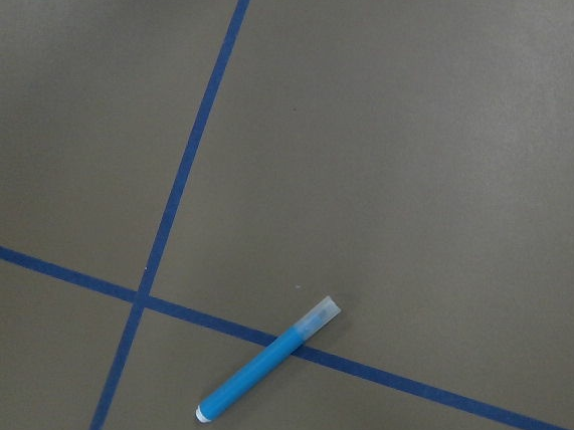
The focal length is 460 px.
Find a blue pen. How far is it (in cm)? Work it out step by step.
Position in the image: (327, 309)
Opposite edges: (198, 419), (334, 303)
Apparent size = sqrt((334 - 198)^2 + (419 - 303)^2) = 179 px
True size ≈ 13.2 cm
Depth = focal length * true size / apparent size = 460 * 13.2 / 179 = 33.9 cm
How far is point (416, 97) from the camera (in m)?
0.378
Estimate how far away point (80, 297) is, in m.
0.377
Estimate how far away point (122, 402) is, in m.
0.361
